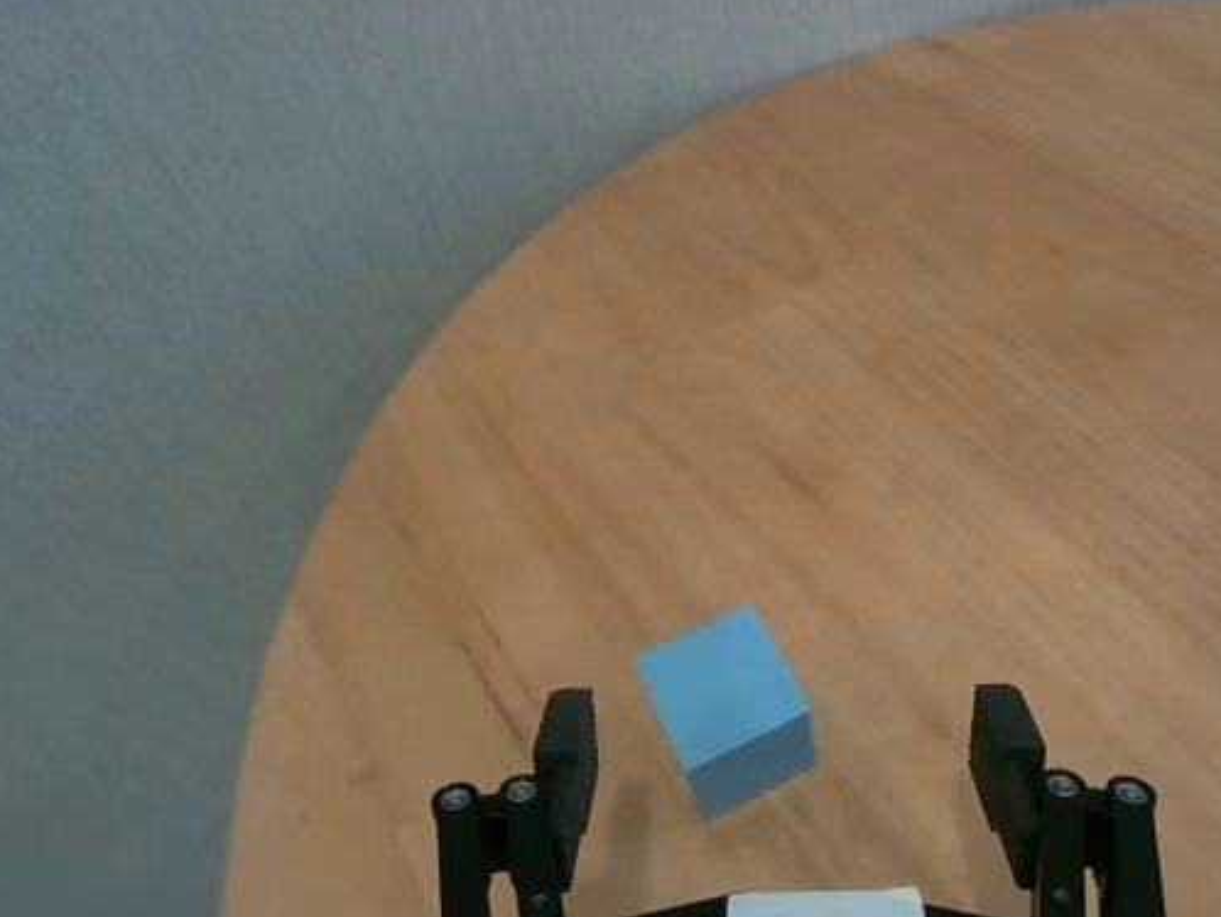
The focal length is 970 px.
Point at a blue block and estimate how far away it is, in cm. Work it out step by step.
Location: (731, 709)
Edges: (694, 629), (769, 788)
Apparent size = √((769 - 694)² + (788 - 629)²) = 176 px
True size ≈ 4.1 cm
Distance = focal length · true size / apparent size = 970 · 4.1 / 176 = 22.6 cm
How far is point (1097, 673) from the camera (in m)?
0.234
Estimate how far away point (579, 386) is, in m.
0.317
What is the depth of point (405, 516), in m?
0.290
